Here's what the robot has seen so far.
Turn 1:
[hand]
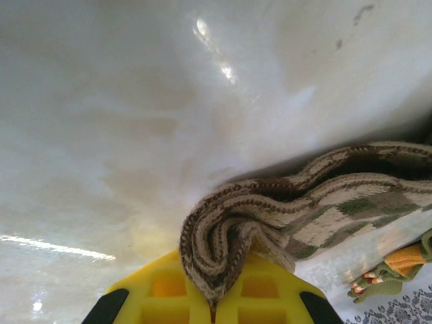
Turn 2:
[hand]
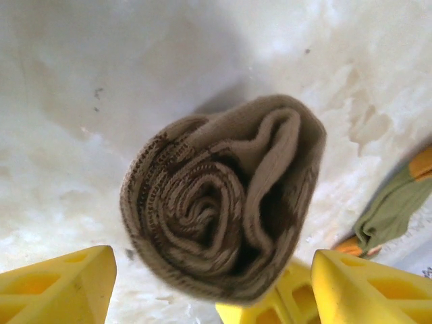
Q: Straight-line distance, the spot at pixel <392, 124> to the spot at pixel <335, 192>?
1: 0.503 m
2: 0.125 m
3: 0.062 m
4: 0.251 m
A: 3
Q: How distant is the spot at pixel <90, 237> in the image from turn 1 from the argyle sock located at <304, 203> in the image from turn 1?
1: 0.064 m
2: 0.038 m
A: 1
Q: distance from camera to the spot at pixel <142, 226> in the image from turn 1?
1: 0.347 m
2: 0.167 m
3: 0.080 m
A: 3
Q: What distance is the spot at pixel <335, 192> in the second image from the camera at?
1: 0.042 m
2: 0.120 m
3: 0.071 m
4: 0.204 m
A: 4
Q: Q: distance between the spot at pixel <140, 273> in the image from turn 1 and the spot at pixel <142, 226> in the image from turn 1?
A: 0.014 m
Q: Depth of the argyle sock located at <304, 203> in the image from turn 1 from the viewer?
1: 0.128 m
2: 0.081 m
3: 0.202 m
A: 2
